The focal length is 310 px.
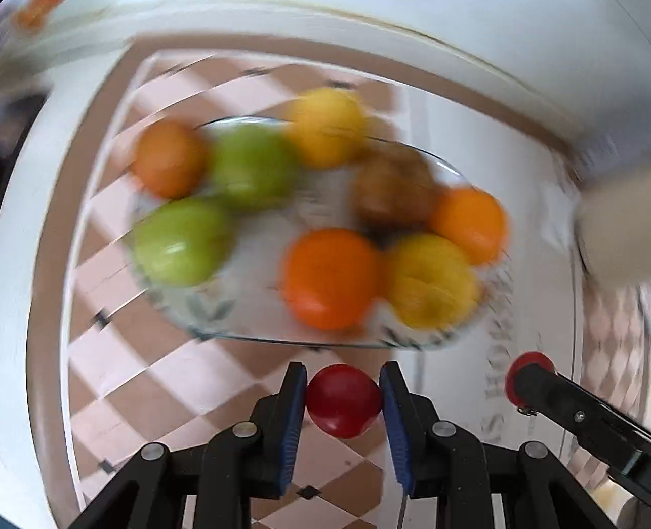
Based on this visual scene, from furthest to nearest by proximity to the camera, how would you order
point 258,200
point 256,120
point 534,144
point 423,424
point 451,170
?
point 534,144, point 451,170, point 256,120, point 258,200, point 423,424

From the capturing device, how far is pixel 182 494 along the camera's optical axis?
64mm

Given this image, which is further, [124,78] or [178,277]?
[124,78]

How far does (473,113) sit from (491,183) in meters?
0.094

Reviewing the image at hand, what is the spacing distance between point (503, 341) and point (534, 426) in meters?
0.114

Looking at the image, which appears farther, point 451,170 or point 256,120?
point 451,170

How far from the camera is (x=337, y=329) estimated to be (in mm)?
184

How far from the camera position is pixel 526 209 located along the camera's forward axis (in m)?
0.292

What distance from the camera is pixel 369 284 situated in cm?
17.6

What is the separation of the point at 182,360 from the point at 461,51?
405 mm

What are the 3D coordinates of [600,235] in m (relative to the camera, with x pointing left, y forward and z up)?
(-0.332, 0.267, 0.045)

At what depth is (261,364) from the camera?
20.6 centimetres

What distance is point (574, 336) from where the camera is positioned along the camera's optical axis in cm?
27.8

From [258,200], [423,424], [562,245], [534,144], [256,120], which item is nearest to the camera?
[423,424]

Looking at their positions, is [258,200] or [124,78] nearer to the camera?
[258,200]

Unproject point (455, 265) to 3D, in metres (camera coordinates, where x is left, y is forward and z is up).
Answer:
(-0.078, 0.175, 0.001)

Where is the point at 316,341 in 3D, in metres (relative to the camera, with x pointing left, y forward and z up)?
(0.006, 0.189, -0.048)

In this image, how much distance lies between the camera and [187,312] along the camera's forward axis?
0.180 metres

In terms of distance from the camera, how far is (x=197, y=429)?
0.185 meters

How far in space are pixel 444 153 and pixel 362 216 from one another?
14.4 centimetres

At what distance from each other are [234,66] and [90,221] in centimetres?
19.3

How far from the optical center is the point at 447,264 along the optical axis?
6.82 inches

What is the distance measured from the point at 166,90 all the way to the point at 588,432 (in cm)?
37.7
